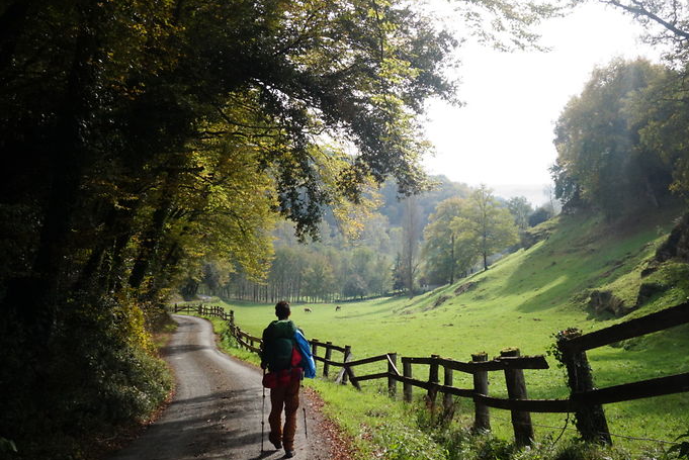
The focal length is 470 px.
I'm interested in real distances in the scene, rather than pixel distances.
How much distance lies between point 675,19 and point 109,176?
23.5m

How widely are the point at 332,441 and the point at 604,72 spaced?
47007mm

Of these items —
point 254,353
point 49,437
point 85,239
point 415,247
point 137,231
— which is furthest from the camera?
point 415,247

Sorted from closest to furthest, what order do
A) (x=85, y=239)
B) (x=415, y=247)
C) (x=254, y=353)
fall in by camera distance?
1. (x=85, y=239)
2. (x=254, y=353)
3. (x=415, y=247)

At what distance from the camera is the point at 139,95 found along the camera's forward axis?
33.8 feet

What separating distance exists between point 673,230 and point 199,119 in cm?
2636

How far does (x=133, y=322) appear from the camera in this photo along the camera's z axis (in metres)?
14.1

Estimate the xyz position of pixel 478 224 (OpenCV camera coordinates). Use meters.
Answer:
(18.26, -0.65, 62.88)

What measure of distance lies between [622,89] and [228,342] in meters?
41.5

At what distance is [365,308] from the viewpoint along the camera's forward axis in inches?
2989

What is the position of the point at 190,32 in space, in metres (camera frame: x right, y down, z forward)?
(-3.23, -4.17, 10.38)

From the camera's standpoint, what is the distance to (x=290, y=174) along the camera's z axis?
1346 centimetres

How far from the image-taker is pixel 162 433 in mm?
10024

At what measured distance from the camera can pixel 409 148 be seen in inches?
512

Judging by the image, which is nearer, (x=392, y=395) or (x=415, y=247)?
(x=392, y=395)

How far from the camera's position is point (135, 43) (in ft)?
28.0

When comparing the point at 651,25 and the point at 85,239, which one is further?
the point at 651,25

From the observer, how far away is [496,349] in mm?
21802

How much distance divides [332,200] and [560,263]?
125ft

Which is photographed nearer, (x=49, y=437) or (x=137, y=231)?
(x=49, y=437)

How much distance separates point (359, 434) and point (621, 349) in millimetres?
14996

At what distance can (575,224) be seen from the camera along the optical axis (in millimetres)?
55960

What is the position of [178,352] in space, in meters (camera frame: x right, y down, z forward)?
(-9.19, 6.86, 26.72)
